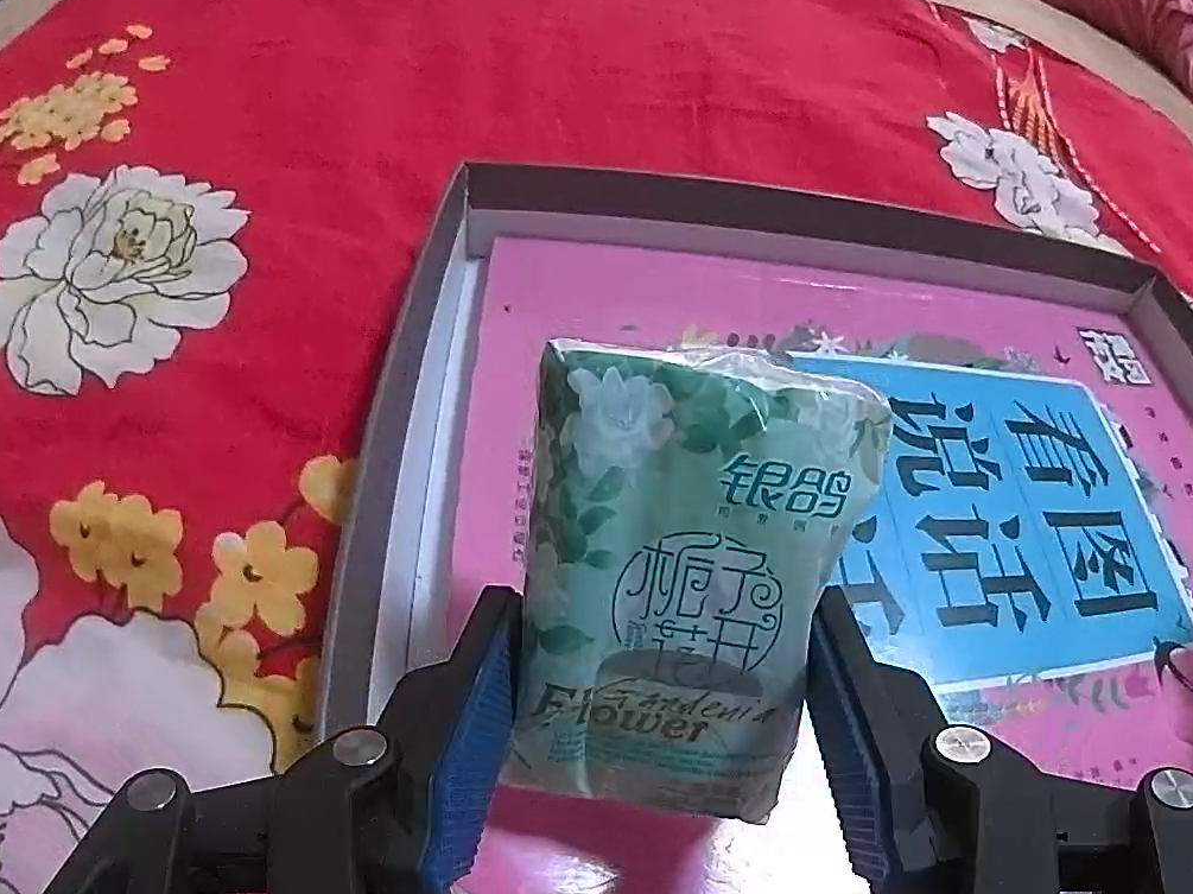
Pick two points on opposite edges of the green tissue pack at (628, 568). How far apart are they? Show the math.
True span ~ 4.3 cm
Edge pixels: (525, 552), (819, 598)
Apparent span = sqrt((819 - 525)**2 + (598 - 552)**2) = 298 px
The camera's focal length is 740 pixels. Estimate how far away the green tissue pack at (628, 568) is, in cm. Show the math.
Depth = focal length * true span / apparent span = 740 * 4.3 / 298 = 10.7 cm
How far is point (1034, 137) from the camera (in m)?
0.390
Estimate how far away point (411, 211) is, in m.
0.239
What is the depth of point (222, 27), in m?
0.289
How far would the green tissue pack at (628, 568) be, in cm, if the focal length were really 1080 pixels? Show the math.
Depth = focal length * true span / apparent span = 1080 * 4.3 / 298 = 15.6 cm
